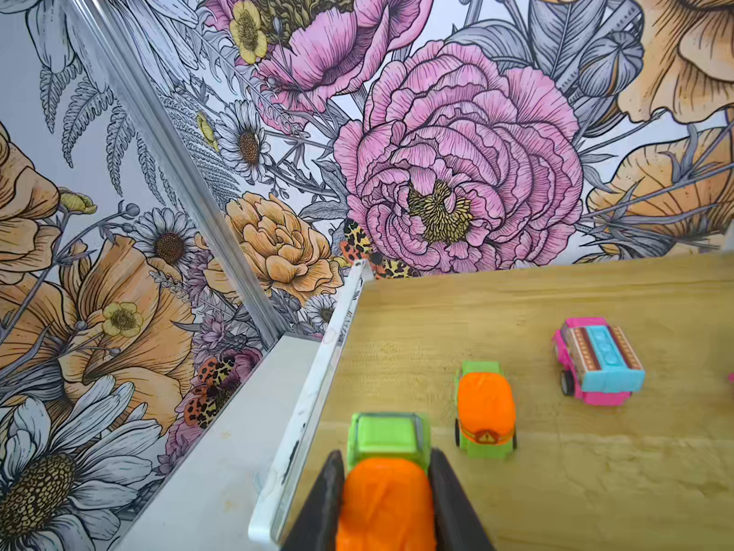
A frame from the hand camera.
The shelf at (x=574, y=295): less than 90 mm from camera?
no

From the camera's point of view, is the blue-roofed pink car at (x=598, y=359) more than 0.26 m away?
no

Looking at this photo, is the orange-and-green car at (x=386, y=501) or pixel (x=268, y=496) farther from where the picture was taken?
pixel (x=268, y=496)

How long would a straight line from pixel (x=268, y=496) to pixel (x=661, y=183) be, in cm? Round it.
about 45 cm

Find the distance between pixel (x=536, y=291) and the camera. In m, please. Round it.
about 0.23 m

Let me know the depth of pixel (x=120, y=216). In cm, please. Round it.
about 56 cm

